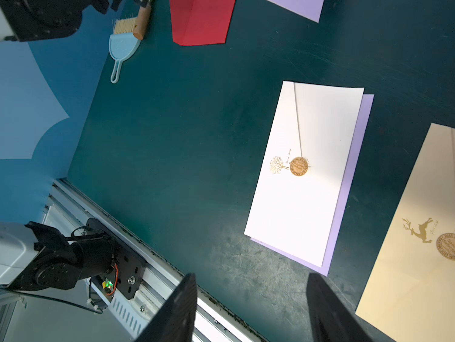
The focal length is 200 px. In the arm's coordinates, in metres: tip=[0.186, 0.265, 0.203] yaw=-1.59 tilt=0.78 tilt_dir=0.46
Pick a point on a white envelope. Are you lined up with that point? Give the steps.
White envelope: pixel (306, 196)
Going straight down, the gripper lands at: (311, 242)
Gap right in the picture ≈ -0.004 m
Gap up in the picture ≈ 0.057 m
Picture right, in the arm's axes = (cos(yaw), sin(yaw)) = (cos(-1.59), sin(-1.59)) = (-0.019, -1.000)
Picture up, in the arm's axes = (-sin(yaw), cos(yaw)) = (1.000, -0.019)
Move = gap right × picture right + gap up × picture up = -0.004 × (-0.019, -1.000) + 0.057 × (1.000, -0.019) = (0.057, 0.003) m
Target = tip + move = (0.186, 0.265) + (0.057, 0.003) = (0.243, 0.268) m
Distance to move = √(0.057² + 0.003²) = 0.057 m
Lined up (within 0.02 m)? 0.057 ≥ 0.02, so no
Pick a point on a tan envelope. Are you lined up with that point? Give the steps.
Tan envelope: pixel (447, 284)
Going straight down, the gripper lands at: (311, 242)
Gap right in the picture ≈ 0.133 m
Gap up in the picture ≈ -0.032 m
Picture right, in the arm's axes = (cos(yaw), sin(yaw)) = (cos(-1.59), sin(-1.59)) = (-0.019, -1.000)
Picture up, in the arm's axes = (-sin(yaw), cos(yaw)) = (1.000, -0.019)
Move = gap right × picture right + gap up × picture up = 0.133 × (-0.019, -1.000) + (-0.032) × (1.000, -0.019) = (-0.035, -0.132) m
Target = tip + move = (0.186, 0.265) + (-0.035, -0.132) = (0.151, 0.133) m
Distance to move = √((-0.035)² + (-0.132)²) = 0.137 m
Lined up (within 0.02 m)? 0.137 ≥ 0.02, so no
